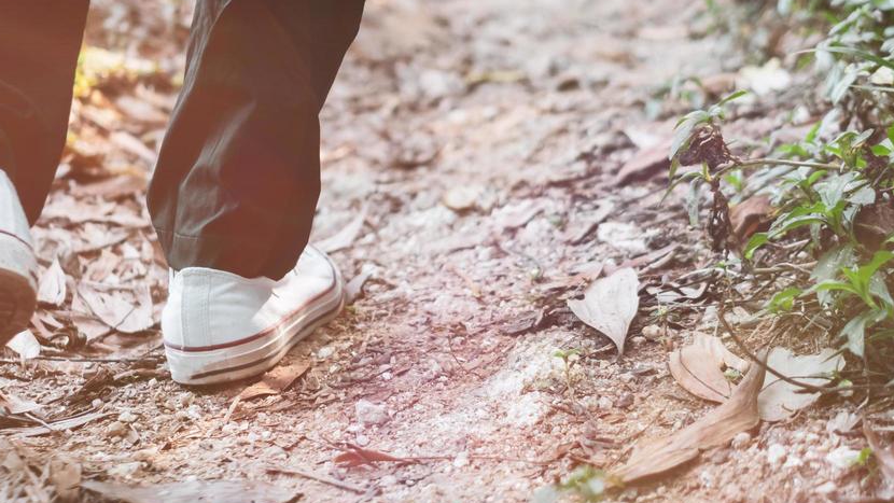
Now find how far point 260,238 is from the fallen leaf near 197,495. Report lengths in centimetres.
26.7 centimeters

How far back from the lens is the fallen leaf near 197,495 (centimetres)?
103.5 centimeters

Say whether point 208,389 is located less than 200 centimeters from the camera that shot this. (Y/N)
Y

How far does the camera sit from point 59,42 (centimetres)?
106.6 centimeters

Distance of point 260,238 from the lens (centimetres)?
123.1 centimeters

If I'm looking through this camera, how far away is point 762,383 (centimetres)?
103.6 centimeters

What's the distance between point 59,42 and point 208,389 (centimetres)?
33.1 centimeters

